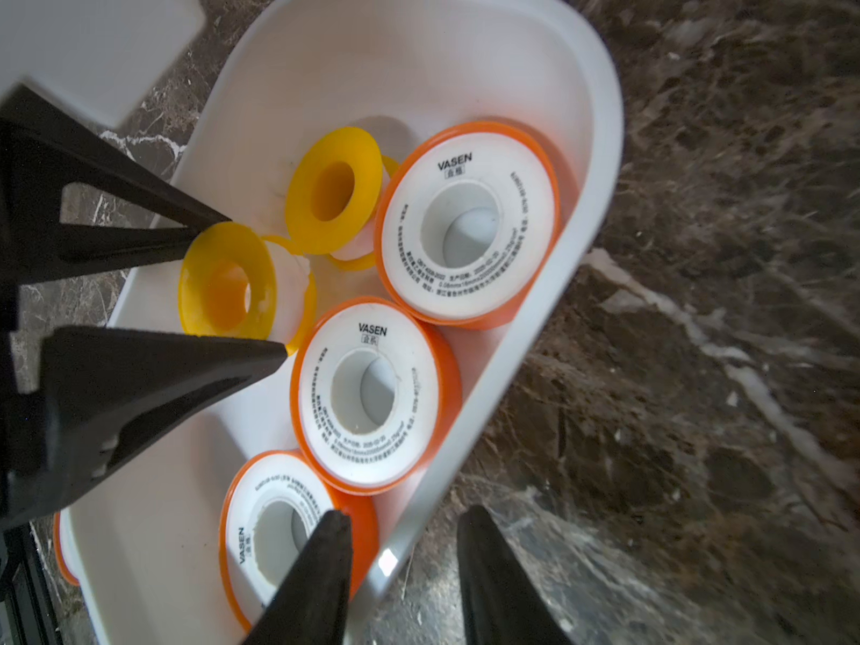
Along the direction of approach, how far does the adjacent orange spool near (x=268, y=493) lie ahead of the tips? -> Approx. 4.9 centimeters.
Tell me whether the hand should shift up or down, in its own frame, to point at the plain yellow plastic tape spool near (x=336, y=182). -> Move up.
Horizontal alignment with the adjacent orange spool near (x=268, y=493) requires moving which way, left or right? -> Left, that's it.
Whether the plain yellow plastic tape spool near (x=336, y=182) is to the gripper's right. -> nope
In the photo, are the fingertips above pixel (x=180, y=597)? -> Yep.
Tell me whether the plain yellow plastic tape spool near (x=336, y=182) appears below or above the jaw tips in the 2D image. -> In the 2D image, the plain yellow plastic tape spool near (x=336, y=182) is above the jaw tips.
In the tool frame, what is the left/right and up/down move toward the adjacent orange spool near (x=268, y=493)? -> Move the gripper 6.2 centimeters left and 4.8 centimeters down.
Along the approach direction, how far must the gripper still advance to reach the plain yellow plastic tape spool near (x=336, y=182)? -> I'd say 12.2 centimeters.
